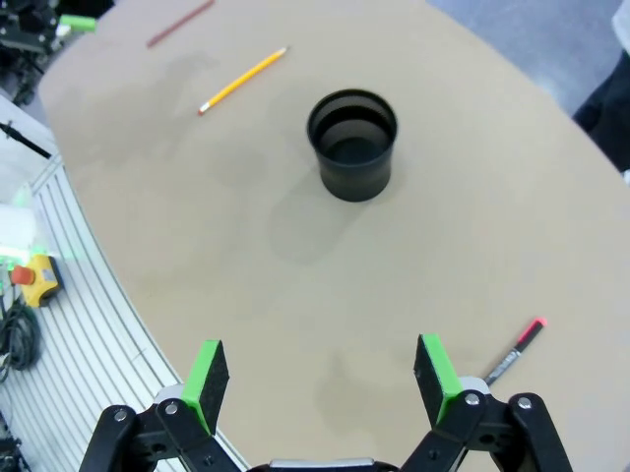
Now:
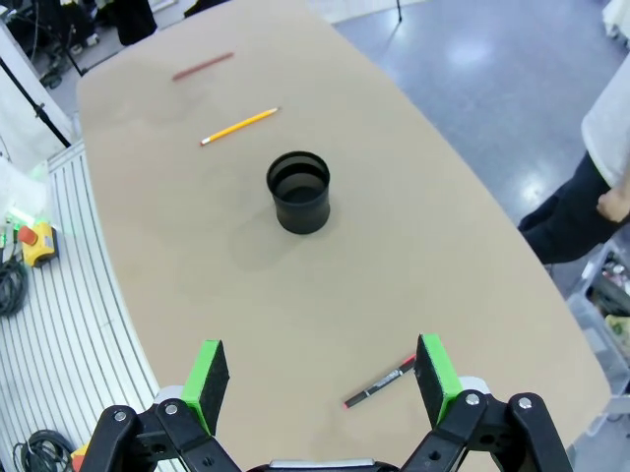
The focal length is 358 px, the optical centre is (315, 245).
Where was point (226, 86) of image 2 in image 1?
[215, 37]
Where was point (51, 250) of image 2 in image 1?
[54, 283]
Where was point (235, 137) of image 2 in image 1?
[243, 93]
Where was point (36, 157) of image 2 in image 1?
[26, 178]
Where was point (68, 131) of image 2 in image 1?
[52, 142]
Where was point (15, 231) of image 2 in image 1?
[9, 273]
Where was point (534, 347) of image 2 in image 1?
out of view
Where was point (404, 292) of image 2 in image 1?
[505, 252]
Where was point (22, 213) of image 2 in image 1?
[13, 250]
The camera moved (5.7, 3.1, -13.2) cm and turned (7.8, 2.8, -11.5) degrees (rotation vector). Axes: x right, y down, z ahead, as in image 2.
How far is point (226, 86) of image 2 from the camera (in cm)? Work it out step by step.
In image 1: (215, 37)
Lens distortion: too large to triangulate
Depth by eye ≈ 65.1 cm
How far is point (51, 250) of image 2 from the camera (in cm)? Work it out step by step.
In image 1: (54, 283)
Lens distortion: too large to triangulate
Depth by eye ≈ 65.0 cm
